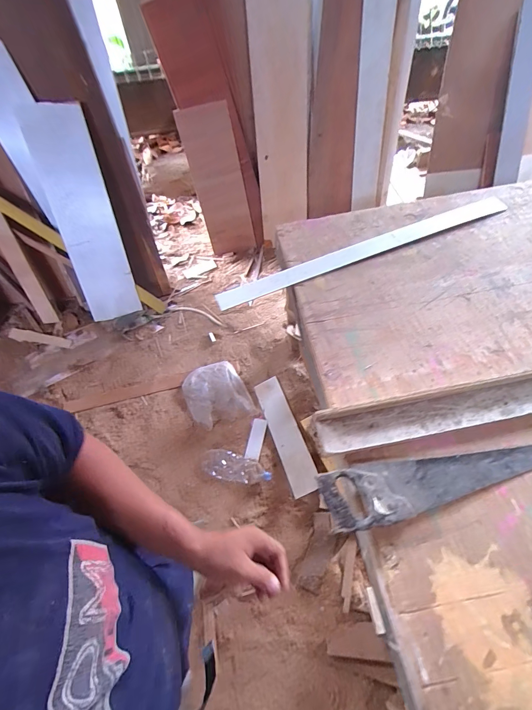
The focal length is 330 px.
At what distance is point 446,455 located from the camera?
28.03 inches

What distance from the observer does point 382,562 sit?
2.045 ft

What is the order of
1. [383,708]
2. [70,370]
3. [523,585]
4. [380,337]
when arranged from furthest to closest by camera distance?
[70,370]
[383,708]
[380,337]
[523,585]

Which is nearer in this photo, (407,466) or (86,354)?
(407,466)

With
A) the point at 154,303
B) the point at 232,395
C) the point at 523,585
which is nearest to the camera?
the point at 523,585

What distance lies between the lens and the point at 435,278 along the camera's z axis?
3.258 feet

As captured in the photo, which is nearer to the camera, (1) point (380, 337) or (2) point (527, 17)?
(1) point (380, 337)

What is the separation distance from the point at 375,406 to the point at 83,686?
2.174ft

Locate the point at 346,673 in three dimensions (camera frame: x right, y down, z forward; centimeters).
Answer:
(27.8, 109.3, 111.9)

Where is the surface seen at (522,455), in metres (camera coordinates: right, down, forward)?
(0.559, 0.218, 0.710)

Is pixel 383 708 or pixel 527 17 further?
pixel 527 17

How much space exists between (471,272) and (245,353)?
3.762 ft

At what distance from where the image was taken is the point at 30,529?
0.792ft

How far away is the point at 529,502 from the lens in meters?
0.666

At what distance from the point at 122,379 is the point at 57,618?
1733 mm

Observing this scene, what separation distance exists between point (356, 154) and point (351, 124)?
170 millimetres

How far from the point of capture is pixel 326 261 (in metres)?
1.049

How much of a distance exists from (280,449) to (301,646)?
70.7 centimetres

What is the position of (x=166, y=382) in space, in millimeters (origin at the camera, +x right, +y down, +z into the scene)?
(-553, 151, 1800)

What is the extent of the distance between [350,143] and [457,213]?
1196 millimetres

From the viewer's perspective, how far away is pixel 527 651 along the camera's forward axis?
1.793 feet

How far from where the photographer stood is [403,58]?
1812mm

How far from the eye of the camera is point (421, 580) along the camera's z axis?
1.974 ft
